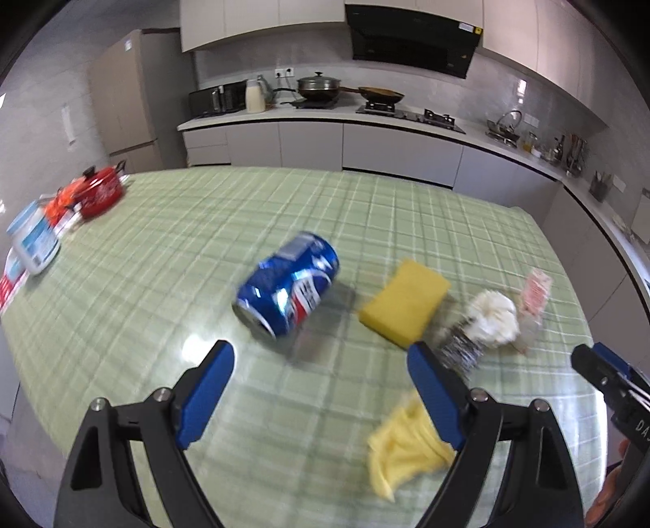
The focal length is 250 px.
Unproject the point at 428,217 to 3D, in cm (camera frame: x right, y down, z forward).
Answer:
(19.1, -10.4, 39.0)

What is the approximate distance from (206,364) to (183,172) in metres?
0.659

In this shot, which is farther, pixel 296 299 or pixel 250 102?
pixel 250 102

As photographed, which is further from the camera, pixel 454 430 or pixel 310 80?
pixel 310 80

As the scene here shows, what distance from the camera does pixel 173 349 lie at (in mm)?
234

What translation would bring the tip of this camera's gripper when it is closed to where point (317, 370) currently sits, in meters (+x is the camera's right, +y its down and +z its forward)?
(0.000, 0.052, 0.093)

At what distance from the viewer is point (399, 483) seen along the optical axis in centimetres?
14.6

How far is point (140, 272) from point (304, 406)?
0.311 m

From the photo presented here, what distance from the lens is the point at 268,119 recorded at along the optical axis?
1.418 meters

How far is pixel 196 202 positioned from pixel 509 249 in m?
0.599

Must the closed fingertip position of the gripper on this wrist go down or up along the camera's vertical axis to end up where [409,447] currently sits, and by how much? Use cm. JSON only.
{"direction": "down", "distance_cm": 9.2}

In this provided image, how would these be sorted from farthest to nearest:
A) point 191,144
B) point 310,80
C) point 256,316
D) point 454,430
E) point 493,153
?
point 191,144
point 310,80
point 493,153
point 256,316
point 454,430

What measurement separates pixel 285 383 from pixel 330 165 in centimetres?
160.5

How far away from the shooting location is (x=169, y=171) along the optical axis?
1.929 ft

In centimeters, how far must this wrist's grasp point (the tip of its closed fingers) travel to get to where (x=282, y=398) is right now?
10.9

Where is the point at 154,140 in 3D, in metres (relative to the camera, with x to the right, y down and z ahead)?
(-1.287, -1.081, 1.425)

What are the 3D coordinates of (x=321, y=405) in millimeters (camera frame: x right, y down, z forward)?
(4, 113, 199)

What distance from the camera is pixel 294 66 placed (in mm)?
1471

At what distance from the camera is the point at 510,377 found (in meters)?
0.197

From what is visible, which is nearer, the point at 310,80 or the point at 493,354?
the point at 493,354

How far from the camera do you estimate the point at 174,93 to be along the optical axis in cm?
139.7

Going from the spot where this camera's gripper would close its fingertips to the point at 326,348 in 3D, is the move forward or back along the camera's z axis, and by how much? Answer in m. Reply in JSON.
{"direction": "forward", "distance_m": 0.108}

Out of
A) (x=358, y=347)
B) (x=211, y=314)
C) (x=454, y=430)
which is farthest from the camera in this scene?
(x=211, y=314)

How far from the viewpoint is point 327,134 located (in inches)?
55.39

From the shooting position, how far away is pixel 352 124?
1.321m

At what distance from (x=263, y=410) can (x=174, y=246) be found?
29.3 cm

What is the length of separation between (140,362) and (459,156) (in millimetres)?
1748
